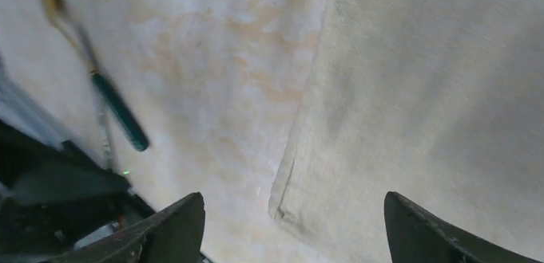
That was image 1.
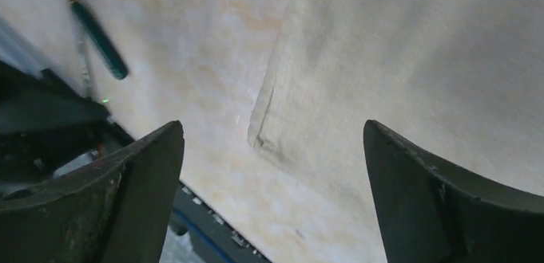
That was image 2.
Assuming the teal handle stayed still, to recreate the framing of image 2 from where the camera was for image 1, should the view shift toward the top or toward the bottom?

toward the bottom

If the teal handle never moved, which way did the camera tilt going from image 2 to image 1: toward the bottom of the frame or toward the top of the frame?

toward the top of the frame

